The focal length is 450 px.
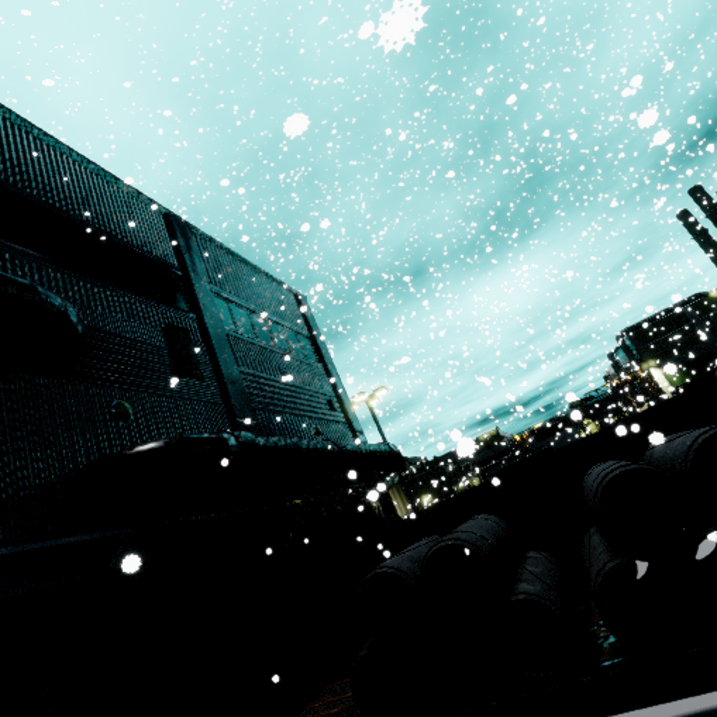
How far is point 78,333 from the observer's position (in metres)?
8.11

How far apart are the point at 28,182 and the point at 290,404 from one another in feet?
30.8

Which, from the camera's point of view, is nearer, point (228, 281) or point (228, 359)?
point (228, 359)

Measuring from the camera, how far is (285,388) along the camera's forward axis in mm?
16043

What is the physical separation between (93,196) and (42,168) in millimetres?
1314

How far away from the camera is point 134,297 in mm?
11298

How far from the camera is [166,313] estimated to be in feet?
39.9

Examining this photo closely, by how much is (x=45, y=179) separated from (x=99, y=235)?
1.59 metres

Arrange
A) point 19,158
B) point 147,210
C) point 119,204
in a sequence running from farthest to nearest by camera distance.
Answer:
point 147,210
point 119,204
point 19,158

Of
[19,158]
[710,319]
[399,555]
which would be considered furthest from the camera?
[710,319]

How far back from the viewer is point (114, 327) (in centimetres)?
1014

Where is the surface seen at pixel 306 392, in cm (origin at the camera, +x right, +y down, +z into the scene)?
(-206, 133, 1744)

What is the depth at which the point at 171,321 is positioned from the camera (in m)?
12.1

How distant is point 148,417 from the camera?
31.6 feet

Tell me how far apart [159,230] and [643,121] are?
44.2 ft

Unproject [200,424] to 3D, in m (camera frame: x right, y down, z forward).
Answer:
(-3.91, 1.64, 10.99)

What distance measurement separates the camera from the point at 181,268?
14.0 m

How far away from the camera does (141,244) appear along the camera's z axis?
12.8m

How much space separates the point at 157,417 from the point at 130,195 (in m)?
7.68

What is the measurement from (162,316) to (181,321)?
0.66 m

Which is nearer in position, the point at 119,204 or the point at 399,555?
the point at 399,555

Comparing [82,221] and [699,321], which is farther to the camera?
[699,321]

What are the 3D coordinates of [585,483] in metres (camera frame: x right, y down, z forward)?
(3.09, 1.72, 6.17)
